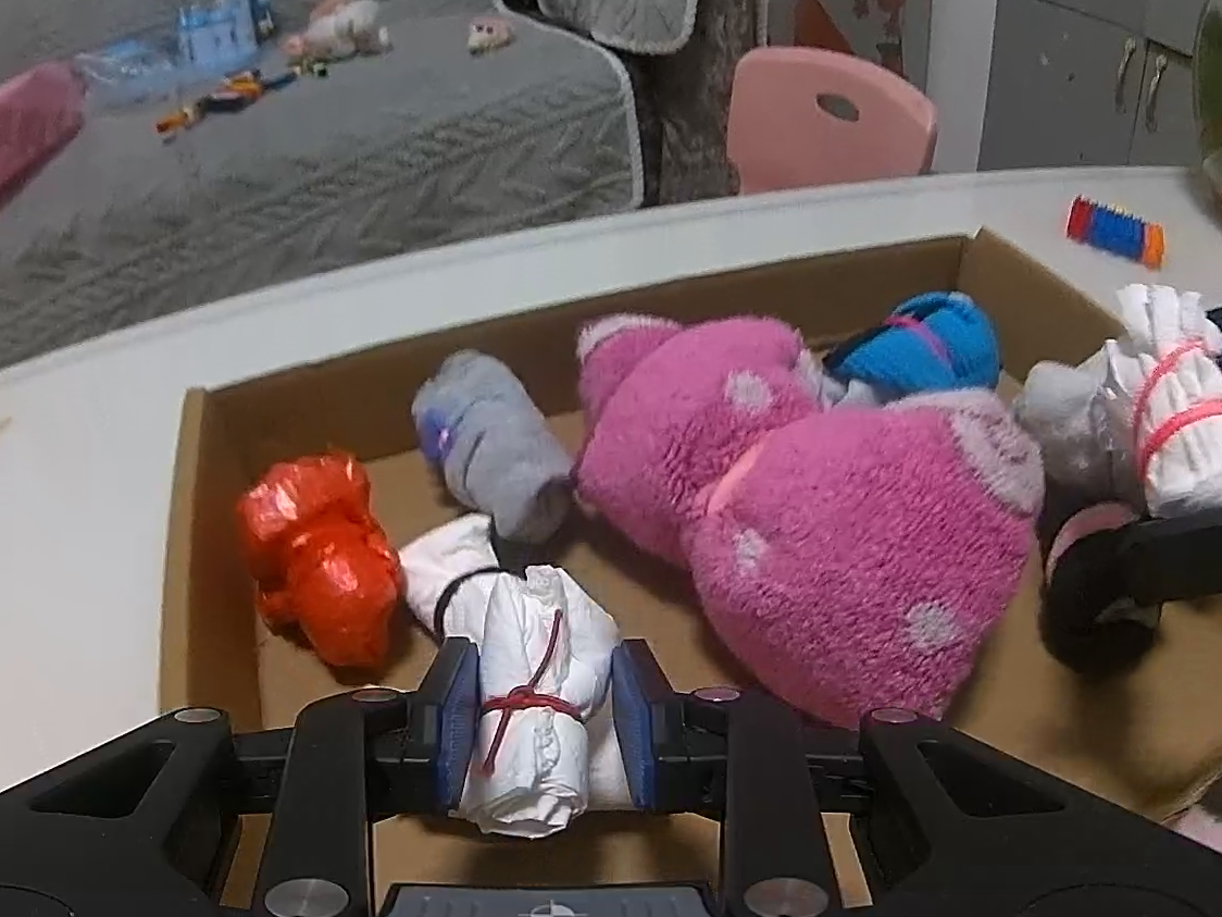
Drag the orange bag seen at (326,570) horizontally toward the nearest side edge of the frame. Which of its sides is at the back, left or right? right
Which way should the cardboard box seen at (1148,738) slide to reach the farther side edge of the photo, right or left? left
